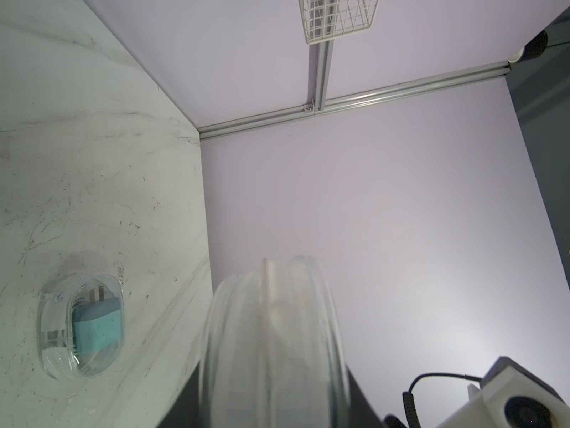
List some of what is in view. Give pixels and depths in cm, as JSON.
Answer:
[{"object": "blue-charger case", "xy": [82, 326], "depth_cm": 24.7}]

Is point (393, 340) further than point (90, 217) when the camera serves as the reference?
Yes

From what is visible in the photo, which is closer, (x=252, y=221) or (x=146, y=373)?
(x=146, y=373)

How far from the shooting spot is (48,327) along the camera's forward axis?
0.23 m

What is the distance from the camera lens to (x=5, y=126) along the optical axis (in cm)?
22.2

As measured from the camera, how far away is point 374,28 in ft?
1.74

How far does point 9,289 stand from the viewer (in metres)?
0.21

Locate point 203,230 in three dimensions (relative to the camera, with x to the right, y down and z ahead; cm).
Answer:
(-23.2, 4.3, 67.2)

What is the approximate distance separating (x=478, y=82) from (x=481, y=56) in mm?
88

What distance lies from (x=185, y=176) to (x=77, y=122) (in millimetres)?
306

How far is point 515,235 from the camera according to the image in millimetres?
693

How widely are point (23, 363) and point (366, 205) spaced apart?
2.402 feet

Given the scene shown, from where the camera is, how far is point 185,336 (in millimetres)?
500

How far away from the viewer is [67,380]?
24.8 centimetres

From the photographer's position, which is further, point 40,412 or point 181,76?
point 181,76

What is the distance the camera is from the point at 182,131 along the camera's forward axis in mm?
622

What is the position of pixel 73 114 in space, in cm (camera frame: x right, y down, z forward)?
(-27.7, -12.2, 30.0)

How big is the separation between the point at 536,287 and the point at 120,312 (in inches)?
37.57
